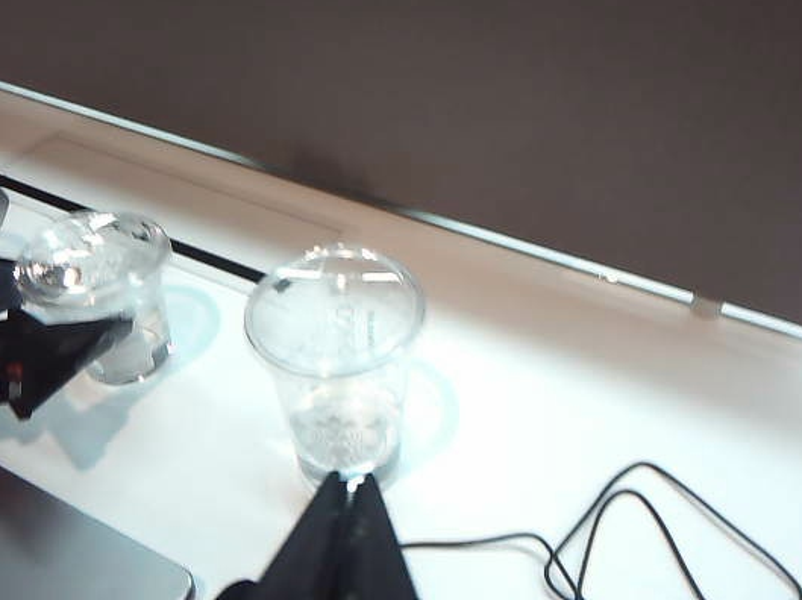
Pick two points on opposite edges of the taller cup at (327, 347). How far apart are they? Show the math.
Physical size ≈ 14.7 cm
Endpoints: (303, 473), (348, 244)
Size in pixels = sqrt((348 - 303)^2 + (473 - 244)^2) = 233 px
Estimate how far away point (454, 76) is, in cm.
52.6
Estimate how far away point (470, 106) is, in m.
0.536
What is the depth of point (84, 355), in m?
0.422
